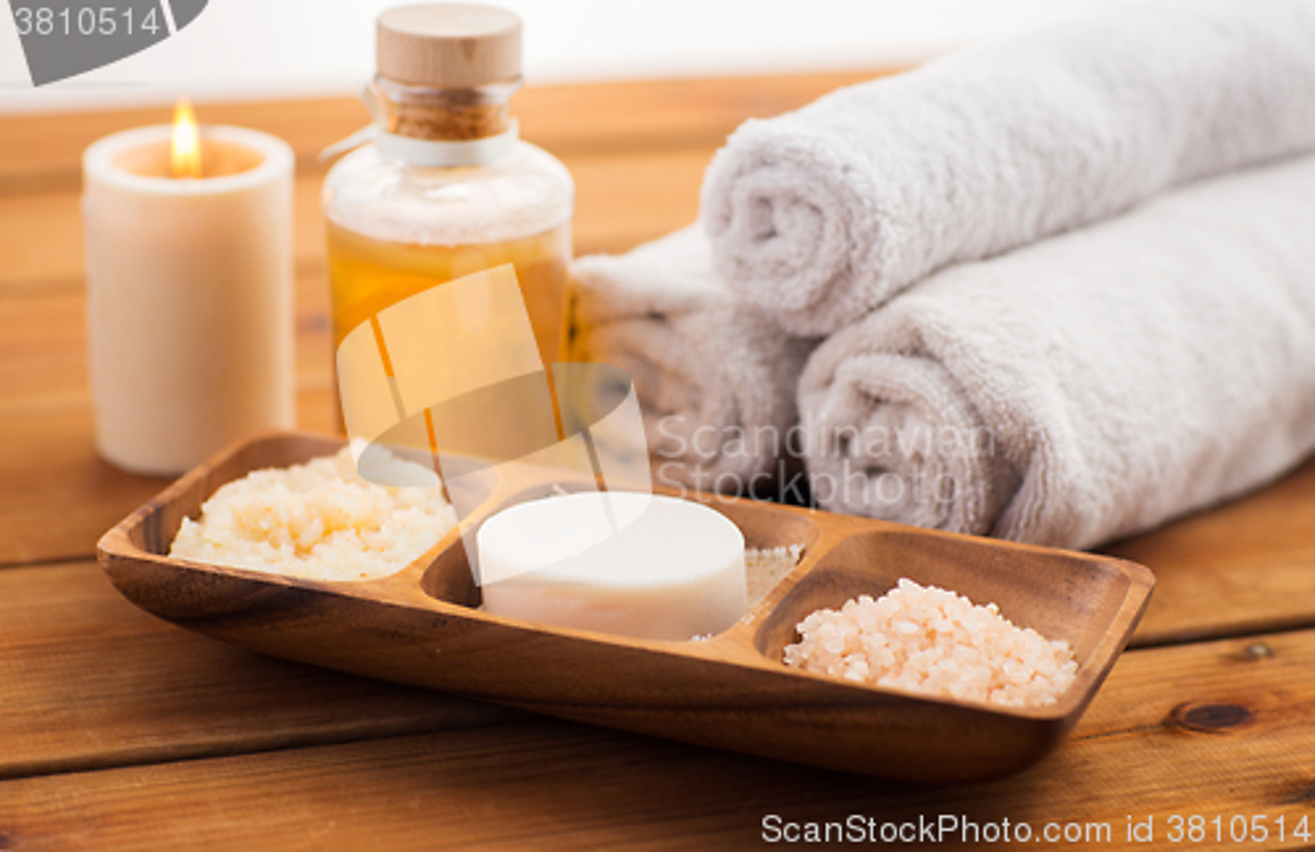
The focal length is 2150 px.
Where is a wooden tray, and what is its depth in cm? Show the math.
Pixel: (658, 671)
Endpoints: (106, 569), (1108, 671)
Apparent size = sqrt((1108 - 106)^2 + (671 - 569)^2) = 1007 px
Actual size ≈ 27.1 cm
Distance = focal length * actual size / apparent size = 2150 * 27.1 / 1007 = 57.9 cm
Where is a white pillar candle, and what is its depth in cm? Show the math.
Pixel: (188, 295)
Endpoints: (180, 472), (201, 130)
Apparent size = sqrt((201 - 180)^2 + (472 - 130)^2) = 343 px
Actual size ≈ 11.6 cm
Distance = focal length * actual size / apparent size = 2150 * 11.6 / 343 = 72.7 cm
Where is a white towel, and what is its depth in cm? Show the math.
Pixel: (693, 361)
Endpoints: (611, 256), (777, 477)
Apparent size = sqrt((777 - 611)^2 + (477 - 256)^2) = 276 px
Actual size ≈ 9.3 cm
Distance = focal length * actual size / apparent size = 2150 * 9.3 / 276 = 72.4 cm
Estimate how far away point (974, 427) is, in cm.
65.8
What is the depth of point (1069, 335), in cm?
67.8
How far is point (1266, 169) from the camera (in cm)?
81.6
